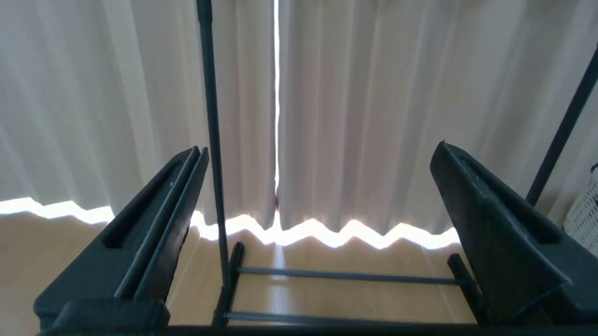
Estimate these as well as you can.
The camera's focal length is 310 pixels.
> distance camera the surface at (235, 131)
98.8 centimetres.
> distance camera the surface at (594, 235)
64.1 centimetres.
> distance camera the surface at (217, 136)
66.5 centimetres.
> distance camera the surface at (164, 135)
102.0 centimetres.
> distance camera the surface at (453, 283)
101.0 centimetres.
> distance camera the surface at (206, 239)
116.6 centimetres.
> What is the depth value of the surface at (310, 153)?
101.2 centimetres.
